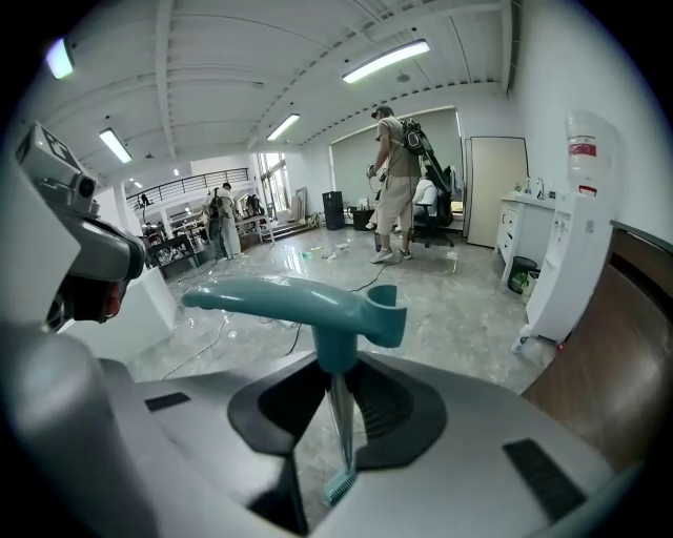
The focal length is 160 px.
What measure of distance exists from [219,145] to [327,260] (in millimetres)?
4324

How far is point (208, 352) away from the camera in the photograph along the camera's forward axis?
2.881ft

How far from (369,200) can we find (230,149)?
4.02 m

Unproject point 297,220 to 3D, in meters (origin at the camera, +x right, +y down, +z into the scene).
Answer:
(-1.568, -1.957, 5.684)

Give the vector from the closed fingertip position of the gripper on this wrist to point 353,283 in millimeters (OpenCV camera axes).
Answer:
(158, 59, 1463)

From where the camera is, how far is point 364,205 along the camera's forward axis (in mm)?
3898

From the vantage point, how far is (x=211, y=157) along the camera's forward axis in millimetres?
2884

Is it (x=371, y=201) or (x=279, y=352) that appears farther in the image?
(x=371, y=201)

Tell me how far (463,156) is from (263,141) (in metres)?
4.88

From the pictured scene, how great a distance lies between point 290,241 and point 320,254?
1.71m

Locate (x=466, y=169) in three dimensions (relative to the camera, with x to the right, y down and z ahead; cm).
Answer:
(227.2, -182.7, 206.3)

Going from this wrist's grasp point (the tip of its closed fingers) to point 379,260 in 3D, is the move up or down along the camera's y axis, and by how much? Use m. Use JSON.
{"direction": "up", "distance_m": 0.203}

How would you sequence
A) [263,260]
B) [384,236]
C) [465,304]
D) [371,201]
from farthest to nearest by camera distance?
[371,201]
[263,260]
[384,236]
[465,304]

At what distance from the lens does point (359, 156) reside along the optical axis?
3.57m

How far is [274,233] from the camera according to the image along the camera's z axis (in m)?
4.56

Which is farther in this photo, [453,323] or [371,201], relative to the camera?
[371,201]

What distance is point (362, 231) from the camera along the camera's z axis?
12.570 ft

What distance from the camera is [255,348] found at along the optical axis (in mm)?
926

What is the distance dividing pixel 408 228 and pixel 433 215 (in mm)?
804

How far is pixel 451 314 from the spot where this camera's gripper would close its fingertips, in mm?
1178

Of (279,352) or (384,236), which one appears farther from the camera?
(384,236)

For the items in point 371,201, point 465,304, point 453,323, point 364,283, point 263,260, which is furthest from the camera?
point 371,201

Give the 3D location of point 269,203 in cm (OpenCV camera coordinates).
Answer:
(-274.9, -274.3, 571.9)

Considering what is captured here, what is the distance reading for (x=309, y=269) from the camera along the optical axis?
80.08 inches

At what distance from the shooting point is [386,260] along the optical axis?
198.4cm

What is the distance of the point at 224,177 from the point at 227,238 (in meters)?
5.09

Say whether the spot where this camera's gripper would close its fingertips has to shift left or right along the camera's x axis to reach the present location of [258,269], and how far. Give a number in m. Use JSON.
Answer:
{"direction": "left", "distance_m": 1.240}
